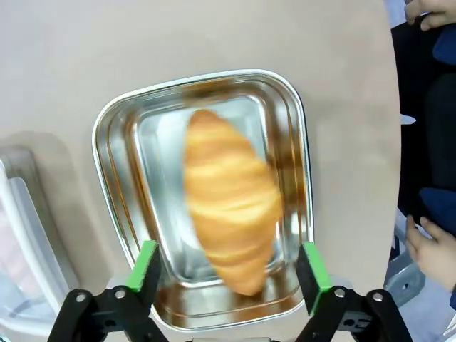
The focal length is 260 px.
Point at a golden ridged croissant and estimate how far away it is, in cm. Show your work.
Pixel: (231, 192)
Edges: (190, 213), (276, 187)
Apparent span = sqrt((276 - 190)^2 + (213 - 187)^2) = 90 px
Real span: about 6.2 cm
Depth = focal length * real span / apparent span = 260 * 6.2 / 90 = 17.9 cm
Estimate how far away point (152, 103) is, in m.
0.168
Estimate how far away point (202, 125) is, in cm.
16.7
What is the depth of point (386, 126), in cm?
20.8
